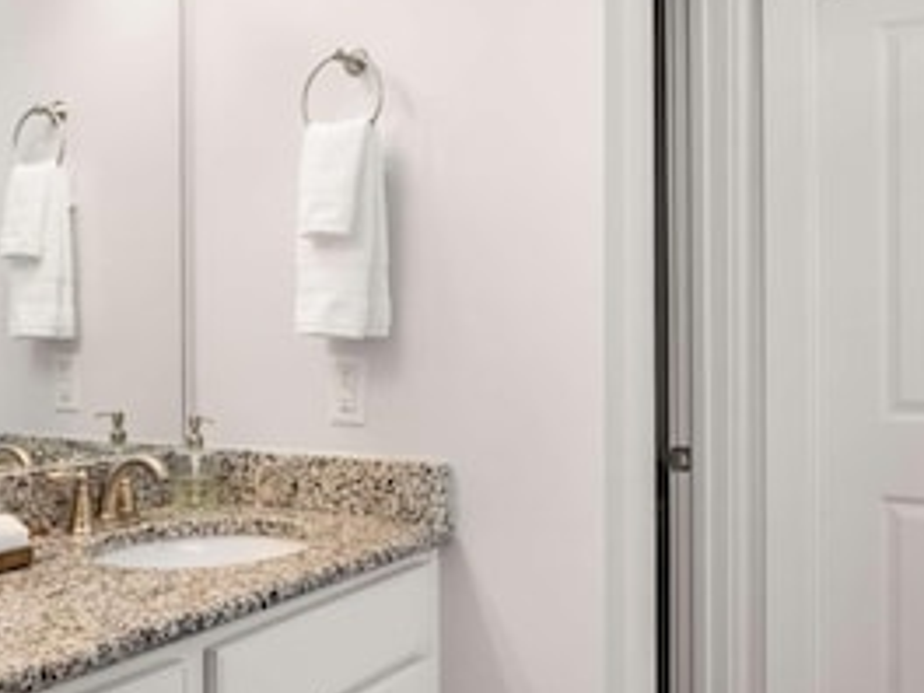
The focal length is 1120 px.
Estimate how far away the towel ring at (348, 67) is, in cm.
201.7
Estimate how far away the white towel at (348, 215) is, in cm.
193.6
